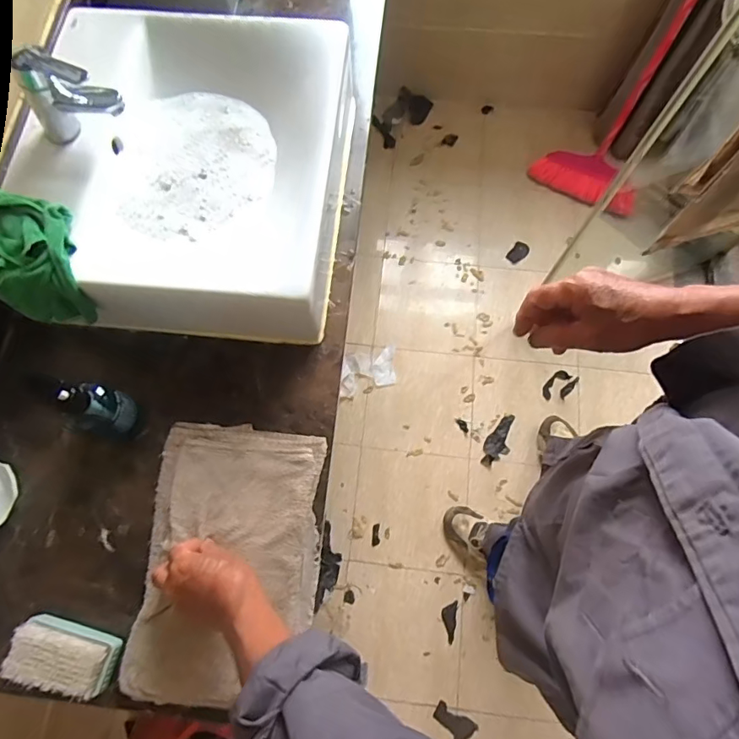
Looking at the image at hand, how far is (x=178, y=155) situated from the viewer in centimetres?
73.8

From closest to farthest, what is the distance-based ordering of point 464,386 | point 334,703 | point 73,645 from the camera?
point 334,703 < point 73,645 < point 464,386

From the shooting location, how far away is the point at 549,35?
143.9 cm

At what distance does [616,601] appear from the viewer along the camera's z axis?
0.228 metres

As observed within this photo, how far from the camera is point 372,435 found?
138.7 centimetres

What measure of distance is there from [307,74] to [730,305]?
0.648m

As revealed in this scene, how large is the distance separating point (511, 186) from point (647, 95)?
0.430 metres

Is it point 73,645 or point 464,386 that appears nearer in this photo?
point 73,645

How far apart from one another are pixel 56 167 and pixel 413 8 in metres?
1.144

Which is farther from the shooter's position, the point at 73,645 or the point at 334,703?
the point at 73,645

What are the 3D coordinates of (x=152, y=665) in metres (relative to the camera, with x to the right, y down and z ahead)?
(-0.272, 0.371, 0.599)

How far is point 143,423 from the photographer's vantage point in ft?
2.309

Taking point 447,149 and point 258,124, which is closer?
point 258,124

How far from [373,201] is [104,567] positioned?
4.085ft

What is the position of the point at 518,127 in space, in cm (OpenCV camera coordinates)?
(52.9, -85.5, 171.0)

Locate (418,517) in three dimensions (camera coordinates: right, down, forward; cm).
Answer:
(13.6, 40.9, 133.0)

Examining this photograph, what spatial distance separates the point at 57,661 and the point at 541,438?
117.5 centimetres

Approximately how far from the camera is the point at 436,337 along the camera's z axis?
146.7 cm

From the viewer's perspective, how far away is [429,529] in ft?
4.340

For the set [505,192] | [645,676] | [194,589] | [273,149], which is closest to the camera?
[645,676]

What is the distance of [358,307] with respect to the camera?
1461mm

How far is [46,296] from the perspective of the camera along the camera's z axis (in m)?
0.625

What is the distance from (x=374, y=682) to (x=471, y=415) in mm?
756
